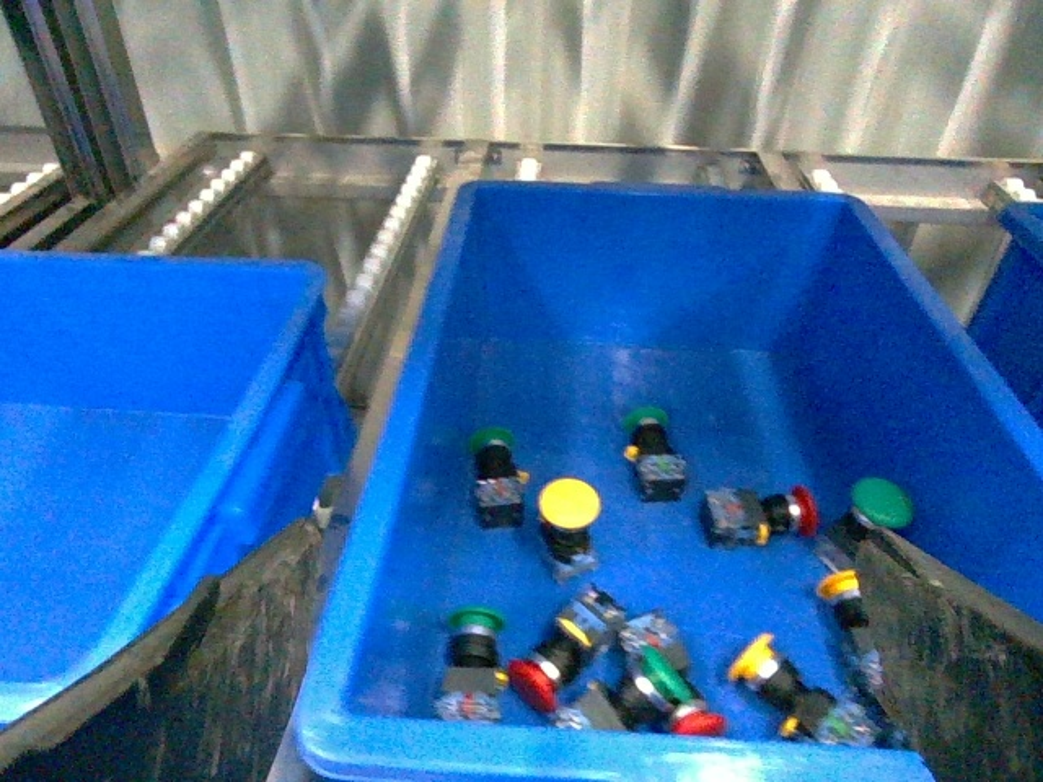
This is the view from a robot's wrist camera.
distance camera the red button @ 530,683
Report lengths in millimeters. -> 362 millimeters.
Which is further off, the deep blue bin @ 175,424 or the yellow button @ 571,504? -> The deep blue bin.
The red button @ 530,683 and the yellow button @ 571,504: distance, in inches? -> Around 4.6 inches.
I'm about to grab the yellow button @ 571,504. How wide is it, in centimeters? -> About 4.1 centimeters, judging by the image.
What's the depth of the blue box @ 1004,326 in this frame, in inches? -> Maybe 21.7 inches.
